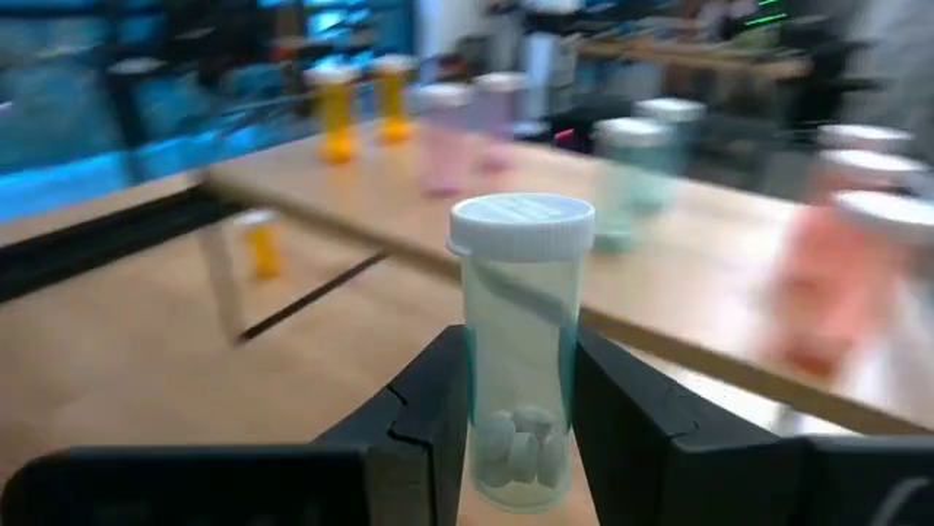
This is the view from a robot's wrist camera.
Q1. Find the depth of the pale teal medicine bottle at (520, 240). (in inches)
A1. Roughly 3.2 inches.

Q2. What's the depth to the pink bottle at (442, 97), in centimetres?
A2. Roughly 26.2 centimetres.

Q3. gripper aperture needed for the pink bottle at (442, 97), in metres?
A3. Roughly 0.027 metres.

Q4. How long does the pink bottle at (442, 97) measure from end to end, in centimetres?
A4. Roughly 6.5 centimetres.

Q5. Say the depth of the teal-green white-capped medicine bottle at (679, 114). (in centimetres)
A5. Roughly 25.7 centimetres.

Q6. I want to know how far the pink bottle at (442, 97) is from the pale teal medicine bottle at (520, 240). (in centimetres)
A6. Roughly 20.3 centimetres.

